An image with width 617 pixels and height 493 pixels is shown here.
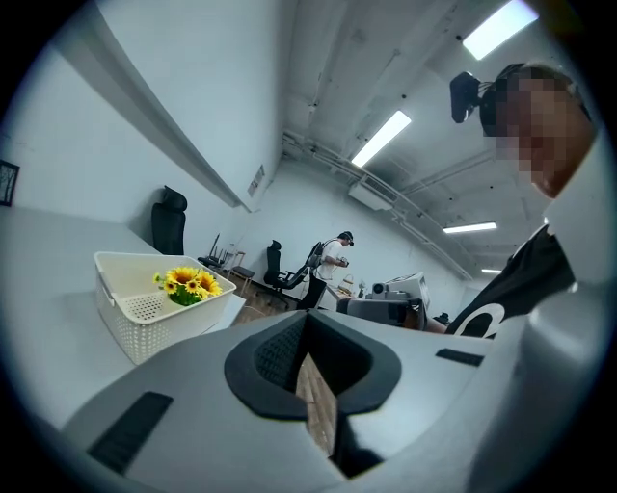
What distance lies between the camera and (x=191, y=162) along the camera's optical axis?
3.202ft

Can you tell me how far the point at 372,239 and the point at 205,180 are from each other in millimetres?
3502

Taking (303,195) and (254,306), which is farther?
(303,195)

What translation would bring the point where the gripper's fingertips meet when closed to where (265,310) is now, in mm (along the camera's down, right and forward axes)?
(1049, -653, 2050)

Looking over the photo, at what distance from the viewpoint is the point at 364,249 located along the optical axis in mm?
3387

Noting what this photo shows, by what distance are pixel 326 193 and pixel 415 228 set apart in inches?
92.70

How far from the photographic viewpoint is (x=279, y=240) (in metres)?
3.069

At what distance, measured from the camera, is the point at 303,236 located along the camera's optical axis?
3156 mm

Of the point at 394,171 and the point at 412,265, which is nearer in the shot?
the point at 394,171

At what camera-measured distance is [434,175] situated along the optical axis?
79.28 inches

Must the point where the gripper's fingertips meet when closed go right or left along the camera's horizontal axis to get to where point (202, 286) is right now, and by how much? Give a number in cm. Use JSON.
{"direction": "left", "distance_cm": 29.6}

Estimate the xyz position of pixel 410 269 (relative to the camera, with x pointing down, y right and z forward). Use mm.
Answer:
(782, 2998, 3621)

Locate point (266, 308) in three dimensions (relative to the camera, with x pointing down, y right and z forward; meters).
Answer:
(1.098, -0.645, 2.222)

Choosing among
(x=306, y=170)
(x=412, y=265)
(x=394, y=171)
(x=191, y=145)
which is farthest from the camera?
(x=412, y=265)

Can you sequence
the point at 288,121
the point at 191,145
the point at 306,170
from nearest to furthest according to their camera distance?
the point at 191,145 < the point at 288,121 < the point at 306,170

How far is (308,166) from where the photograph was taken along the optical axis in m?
3.172

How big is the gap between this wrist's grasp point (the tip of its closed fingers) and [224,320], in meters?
0.502

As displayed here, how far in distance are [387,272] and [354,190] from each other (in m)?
2.260

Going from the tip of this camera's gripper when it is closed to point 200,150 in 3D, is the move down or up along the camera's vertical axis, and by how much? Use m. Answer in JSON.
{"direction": "up", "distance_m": 0.763}

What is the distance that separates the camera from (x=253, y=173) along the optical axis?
6.778ft

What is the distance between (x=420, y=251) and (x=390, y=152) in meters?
3.154

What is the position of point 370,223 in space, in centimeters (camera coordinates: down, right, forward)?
(-45.4, 161.1, 342.2)

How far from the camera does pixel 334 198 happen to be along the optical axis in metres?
3.275

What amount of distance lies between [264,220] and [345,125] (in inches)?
91.89

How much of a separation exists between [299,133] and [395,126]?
1673mm

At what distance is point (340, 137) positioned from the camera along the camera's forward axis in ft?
7.180
